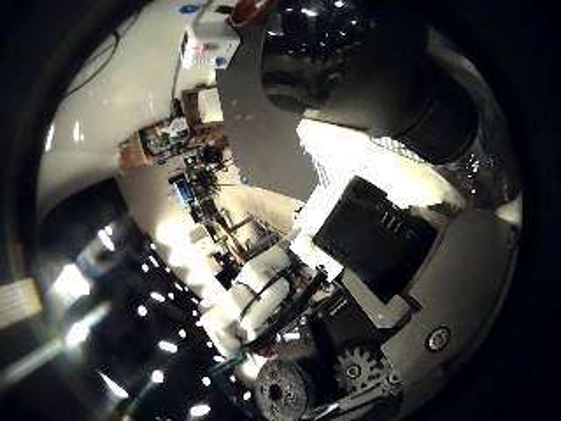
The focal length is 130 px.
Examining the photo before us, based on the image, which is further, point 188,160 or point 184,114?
point 188,160

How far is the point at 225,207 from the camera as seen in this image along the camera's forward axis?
14.451ft

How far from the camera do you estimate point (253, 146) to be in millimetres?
487

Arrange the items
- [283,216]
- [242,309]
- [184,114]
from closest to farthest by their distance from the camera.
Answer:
[242,309] < [184,114] < [283,216]

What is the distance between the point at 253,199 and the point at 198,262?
535.0 cm

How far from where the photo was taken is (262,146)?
0.451m

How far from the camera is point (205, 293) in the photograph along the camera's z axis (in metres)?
5.908

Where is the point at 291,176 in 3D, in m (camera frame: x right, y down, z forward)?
(0.043, -0.098, 0.413)

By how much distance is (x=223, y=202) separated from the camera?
4246 mm

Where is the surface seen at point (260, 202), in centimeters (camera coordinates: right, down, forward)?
(-32.3, -8.5, 239.4)

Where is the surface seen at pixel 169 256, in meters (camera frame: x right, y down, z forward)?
(-4.989, 2.278, 4.747)

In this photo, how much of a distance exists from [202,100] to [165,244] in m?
6.327

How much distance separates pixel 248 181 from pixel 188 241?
6215 mm

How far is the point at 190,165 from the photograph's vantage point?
153.77 inches

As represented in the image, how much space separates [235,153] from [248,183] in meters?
0.162

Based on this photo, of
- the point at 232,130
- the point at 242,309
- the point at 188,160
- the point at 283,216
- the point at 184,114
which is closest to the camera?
the point at 242,309

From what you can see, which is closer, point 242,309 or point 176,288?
point 242,309

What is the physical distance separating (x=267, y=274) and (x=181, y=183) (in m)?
4.901

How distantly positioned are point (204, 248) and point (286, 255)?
6.491 metres

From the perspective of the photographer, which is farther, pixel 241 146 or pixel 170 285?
pixel 170 285

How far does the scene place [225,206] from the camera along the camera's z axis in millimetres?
4281

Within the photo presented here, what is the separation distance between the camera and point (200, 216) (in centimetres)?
511.2

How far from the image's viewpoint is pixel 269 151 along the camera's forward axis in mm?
436
